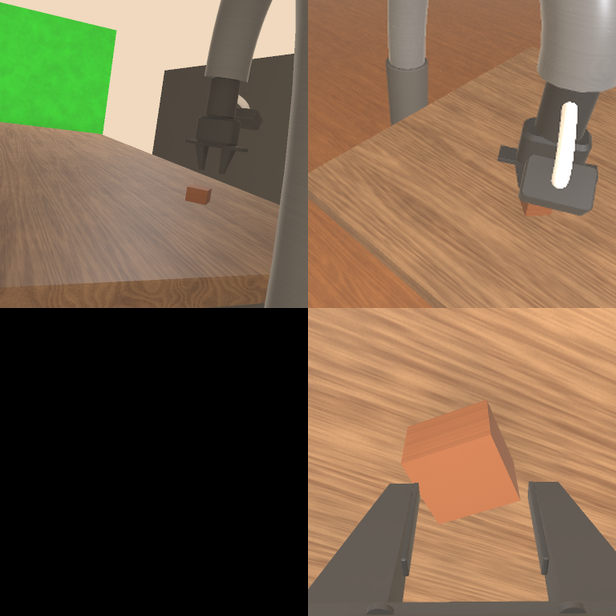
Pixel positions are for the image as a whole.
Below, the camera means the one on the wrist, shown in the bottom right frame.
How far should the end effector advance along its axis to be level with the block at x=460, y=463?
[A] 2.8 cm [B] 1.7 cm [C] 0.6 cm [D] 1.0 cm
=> [A]
